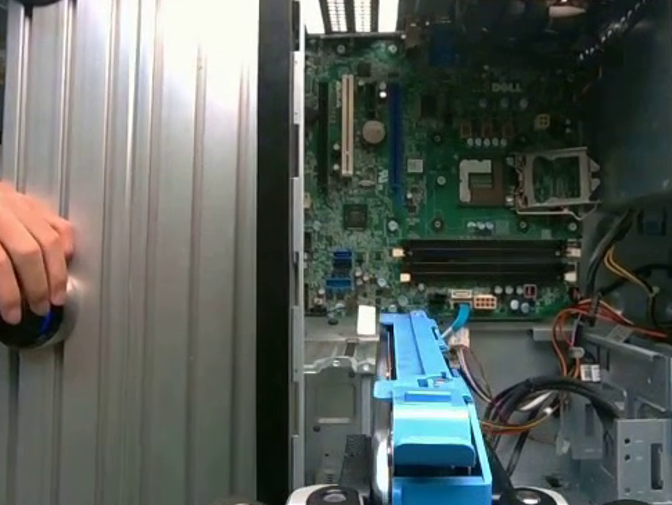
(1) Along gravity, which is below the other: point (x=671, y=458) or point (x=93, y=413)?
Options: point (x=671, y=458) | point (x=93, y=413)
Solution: point (x=93, y=413)
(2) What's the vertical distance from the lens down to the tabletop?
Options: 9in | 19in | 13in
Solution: 19in
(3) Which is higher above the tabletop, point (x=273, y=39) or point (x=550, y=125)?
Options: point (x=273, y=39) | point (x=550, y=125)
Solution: point (x=273, y=39)
